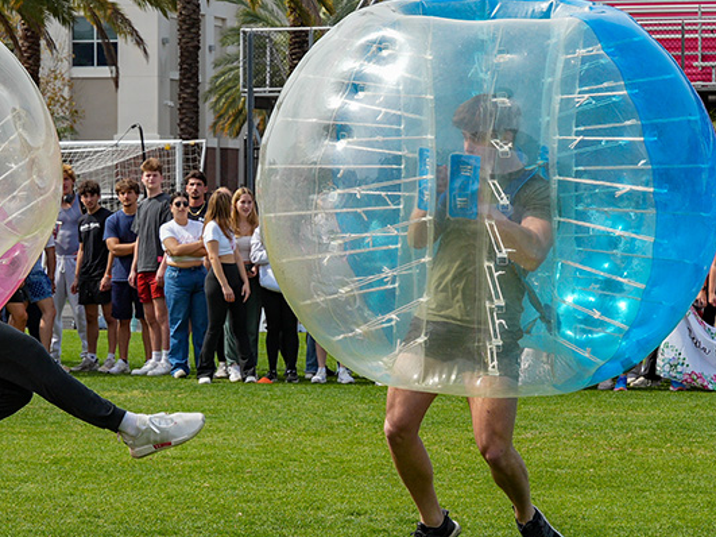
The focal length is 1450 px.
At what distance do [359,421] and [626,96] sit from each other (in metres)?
5.78

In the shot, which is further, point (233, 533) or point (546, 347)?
point (233, 533)

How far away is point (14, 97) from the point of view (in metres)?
4.84

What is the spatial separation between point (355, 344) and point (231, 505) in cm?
235

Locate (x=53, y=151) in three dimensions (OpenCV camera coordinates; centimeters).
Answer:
(-107, -41, 501)

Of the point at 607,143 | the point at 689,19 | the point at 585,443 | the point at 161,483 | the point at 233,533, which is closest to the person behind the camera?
the point at 607,143

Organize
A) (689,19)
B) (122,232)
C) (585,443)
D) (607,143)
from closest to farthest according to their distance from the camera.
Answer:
(607,143) < (585,443) < (122,232) < (689,19)

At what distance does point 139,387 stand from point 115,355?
1800 mm

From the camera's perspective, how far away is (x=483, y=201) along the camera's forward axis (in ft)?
14.3

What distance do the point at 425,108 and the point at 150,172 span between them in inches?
337

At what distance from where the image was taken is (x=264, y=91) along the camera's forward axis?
20394mm

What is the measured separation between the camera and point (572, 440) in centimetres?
921

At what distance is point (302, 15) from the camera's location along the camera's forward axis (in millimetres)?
25983

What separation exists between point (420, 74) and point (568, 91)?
17.6 inches

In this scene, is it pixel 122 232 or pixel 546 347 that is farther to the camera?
pixel 122 232

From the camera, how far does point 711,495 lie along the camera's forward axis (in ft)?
23.9

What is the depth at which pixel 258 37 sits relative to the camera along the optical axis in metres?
23.7

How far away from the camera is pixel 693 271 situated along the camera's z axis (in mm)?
4662

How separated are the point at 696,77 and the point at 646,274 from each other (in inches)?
702

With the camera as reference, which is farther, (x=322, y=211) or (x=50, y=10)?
(x=50, y=10)

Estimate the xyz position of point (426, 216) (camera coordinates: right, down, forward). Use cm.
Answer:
(21, -16, 438)

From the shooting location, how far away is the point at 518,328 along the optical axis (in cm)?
450

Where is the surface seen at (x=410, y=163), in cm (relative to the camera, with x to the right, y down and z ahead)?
(16, -31, 437)
